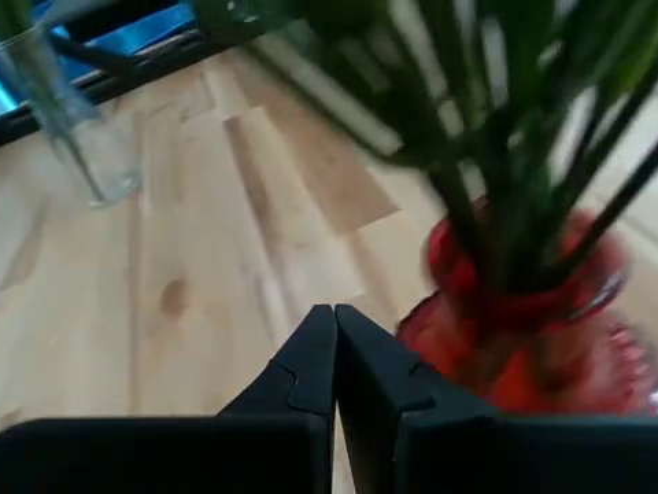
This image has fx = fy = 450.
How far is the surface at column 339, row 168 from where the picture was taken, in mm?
Roughly 332 mm
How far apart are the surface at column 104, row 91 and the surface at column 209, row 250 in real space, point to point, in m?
Roughly 0.430 m
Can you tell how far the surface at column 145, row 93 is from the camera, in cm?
Roughly 57.4 cm
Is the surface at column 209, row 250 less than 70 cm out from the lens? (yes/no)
Yes
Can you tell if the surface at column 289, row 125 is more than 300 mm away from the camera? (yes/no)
Yes
